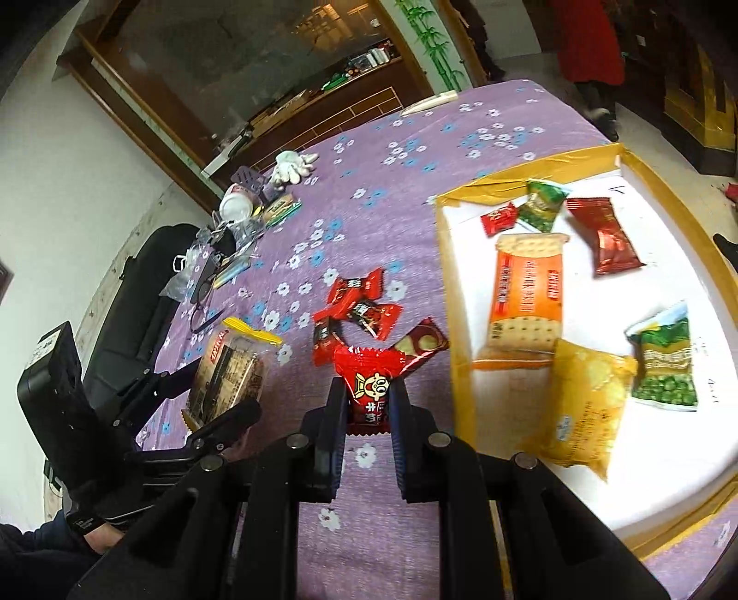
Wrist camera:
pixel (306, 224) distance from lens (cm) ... 46.3
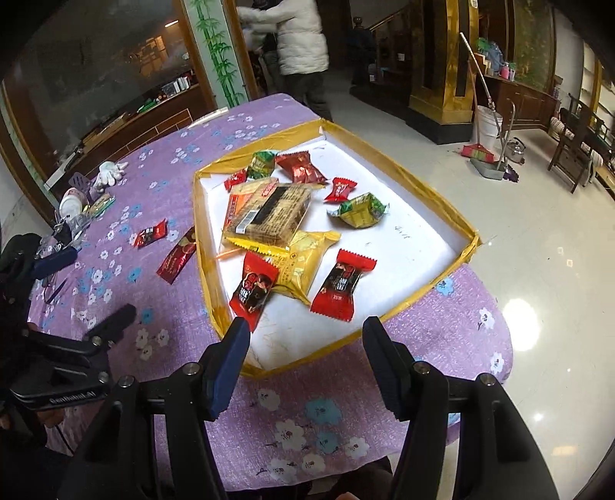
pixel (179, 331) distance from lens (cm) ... 21.9
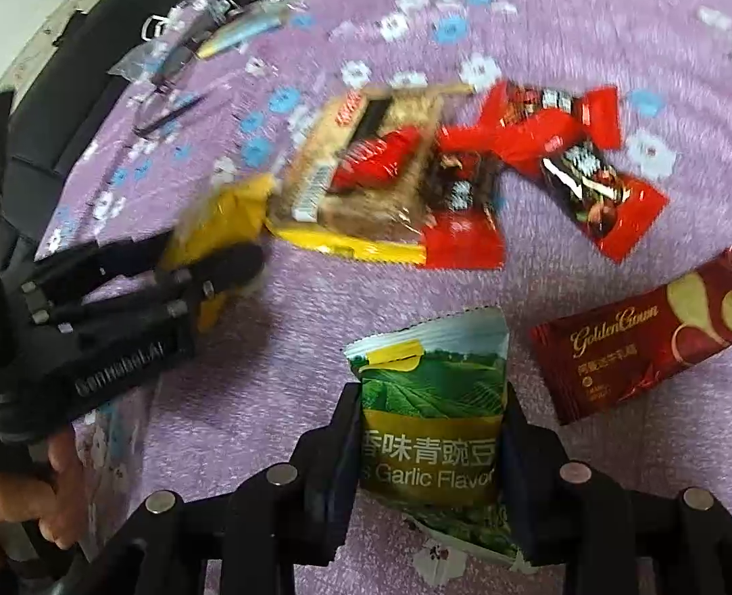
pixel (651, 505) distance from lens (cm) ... 6.3
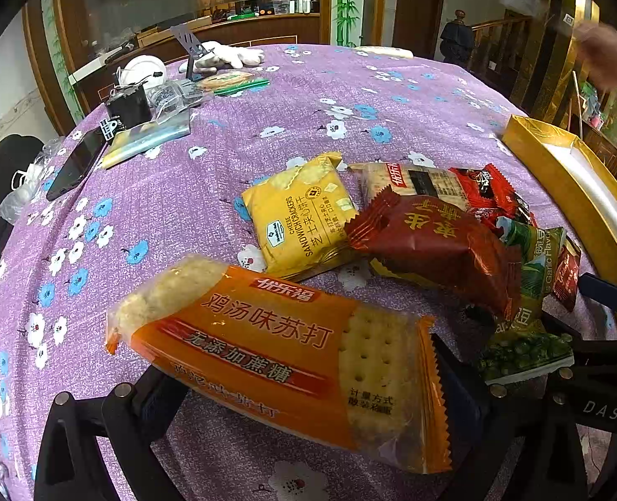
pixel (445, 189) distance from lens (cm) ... 14.7
